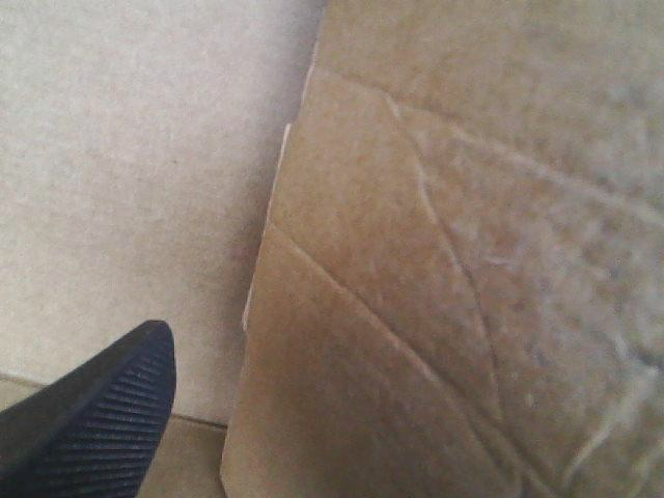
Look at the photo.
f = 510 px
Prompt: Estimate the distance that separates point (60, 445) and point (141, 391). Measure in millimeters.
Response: 29 millimetres

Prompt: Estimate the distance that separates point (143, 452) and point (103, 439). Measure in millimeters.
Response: 21 millimetres

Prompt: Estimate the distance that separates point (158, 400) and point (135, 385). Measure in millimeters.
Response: 14 millimetres

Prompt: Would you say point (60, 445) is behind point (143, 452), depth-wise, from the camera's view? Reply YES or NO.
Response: NO

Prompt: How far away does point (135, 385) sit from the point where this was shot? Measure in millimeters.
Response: 100 millimetres

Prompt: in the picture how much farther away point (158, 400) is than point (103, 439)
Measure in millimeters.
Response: 23 millimetres

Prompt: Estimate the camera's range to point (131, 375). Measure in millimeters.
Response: 98 millimetres

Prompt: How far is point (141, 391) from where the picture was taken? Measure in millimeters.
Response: 103 millimetres

